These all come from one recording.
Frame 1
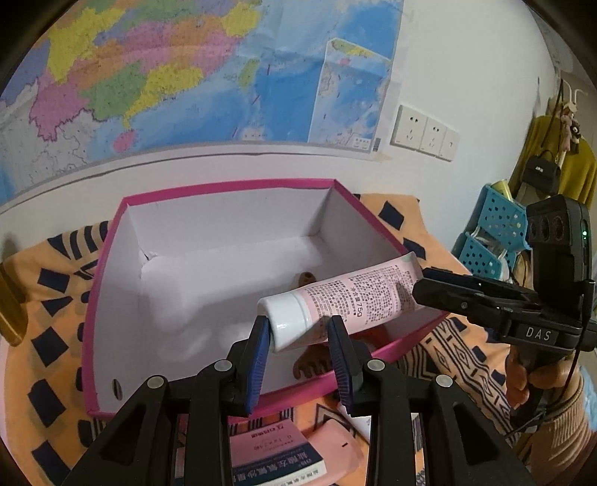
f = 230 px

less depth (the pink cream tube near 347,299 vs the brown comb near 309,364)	the pink cream tube
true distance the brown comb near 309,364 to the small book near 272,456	113 mm
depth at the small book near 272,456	125 mm
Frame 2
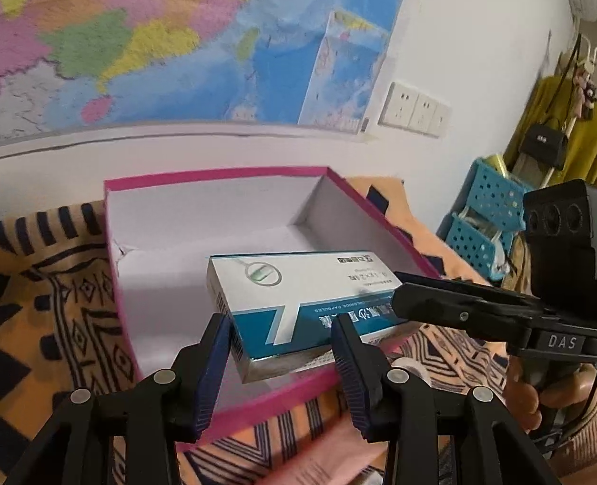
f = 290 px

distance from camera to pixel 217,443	198 mm
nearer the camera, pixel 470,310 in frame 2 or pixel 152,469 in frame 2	pixel 152,469 in frame 2
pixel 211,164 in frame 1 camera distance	296 mm
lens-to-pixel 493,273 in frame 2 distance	878 mm
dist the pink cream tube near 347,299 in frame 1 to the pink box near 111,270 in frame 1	209 mm
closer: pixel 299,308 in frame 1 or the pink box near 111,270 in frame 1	pixel 299,308 in frame 1
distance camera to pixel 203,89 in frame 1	218 mm
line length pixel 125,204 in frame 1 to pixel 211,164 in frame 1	137 mm
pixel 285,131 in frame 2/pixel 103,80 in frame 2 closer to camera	pixel 103,80 in frame 2
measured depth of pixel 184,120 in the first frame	235 mm
